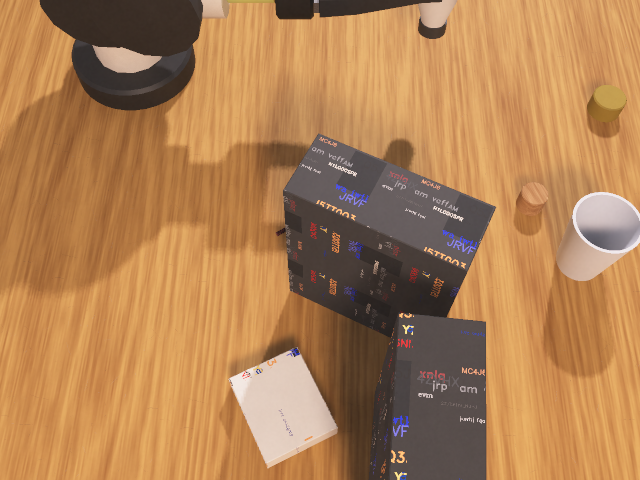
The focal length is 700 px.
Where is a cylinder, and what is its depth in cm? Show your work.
Position in the image: (532, 199)
Edges: (524, 214), (539, 184)
Apparent size = sqrt((539 - 524)^2 + (214 - 184)^2) = 34 px
Actual size ≈ 3.6 cm
Distance = focal length * actual size / apparent size = 700 * 3.6 / 34 = 74.1 cm
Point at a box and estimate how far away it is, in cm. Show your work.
Position in the image: (283, 406)
Edges: (261, 364), (303, 449)
Apparent size = sqrt((303 - 261)^2 + (449 - 364)^2) = 95 px
Actual size ≈ 8.7 cm
Distance = focal length * actual size / apparent size = 700 * 8.7 / 95 = 64.1 cm
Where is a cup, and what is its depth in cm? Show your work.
Position in the image: (601, 229)
Edges: (556, 261), (631, 205)
Apparent size = sqrt((631 - 556)^2 + (261 - 205)^2) = 94 px
Actual size ≈ 9.4 cm
Distance = focal length * actual size / apparent size = 700 * 9.4 / 94 = 70.0 cm
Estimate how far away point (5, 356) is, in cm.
68.2
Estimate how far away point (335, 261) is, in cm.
60.7
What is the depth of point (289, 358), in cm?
65.7
